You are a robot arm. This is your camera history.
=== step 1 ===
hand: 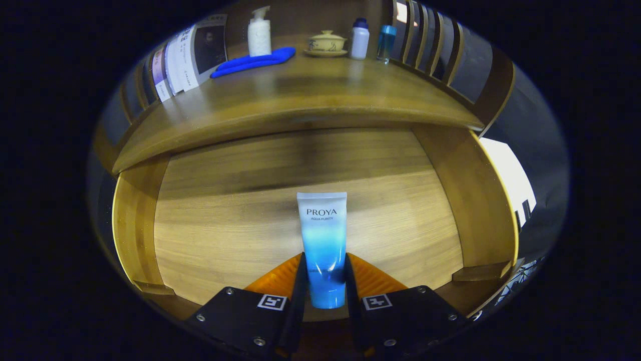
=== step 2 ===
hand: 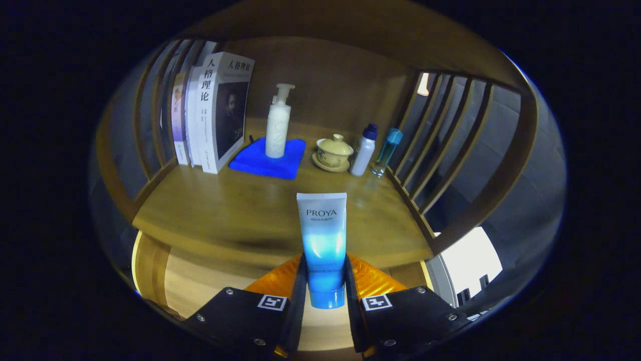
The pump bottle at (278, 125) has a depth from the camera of 283 millimeters.
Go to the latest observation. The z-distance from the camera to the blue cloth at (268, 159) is 312 millimeters.
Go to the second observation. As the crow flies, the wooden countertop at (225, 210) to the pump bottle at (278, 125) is 198 millimeters.
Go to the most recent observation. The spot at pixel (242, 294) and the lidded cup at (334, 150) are 305 millimeters apart.
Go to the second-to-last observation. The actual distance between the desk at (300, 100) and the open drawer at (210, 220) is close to 196 millimeters.
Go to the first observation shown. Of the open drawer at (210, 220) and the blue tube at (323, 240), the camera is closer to the blue tube.
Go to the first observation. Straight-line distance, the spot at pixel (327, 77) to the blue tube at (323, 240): 192 millimeters.
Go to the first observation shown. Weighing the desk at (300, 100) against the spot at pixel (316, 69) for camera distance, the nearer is the desk at (300, 100).
